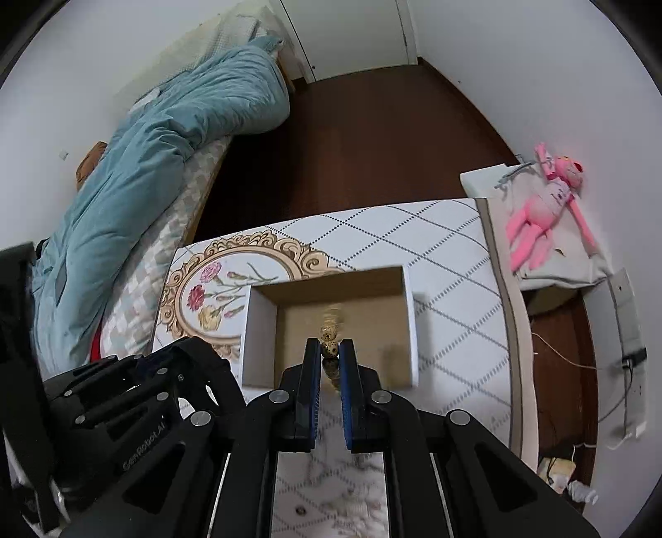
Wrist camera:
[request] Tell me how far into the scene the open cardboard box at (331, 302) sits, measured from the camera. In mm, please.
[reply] 326mm
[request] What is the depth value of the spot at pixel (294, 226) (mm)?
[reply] 397mm
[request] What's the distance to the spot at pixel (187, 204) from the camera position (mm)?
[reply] 563mm
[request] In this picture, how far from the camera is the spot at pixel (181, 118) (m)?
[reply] 0.508m
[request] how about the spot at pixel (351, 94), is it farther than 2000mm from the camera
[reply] no
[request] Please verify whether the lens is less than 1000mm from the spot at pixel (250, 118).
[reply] yes
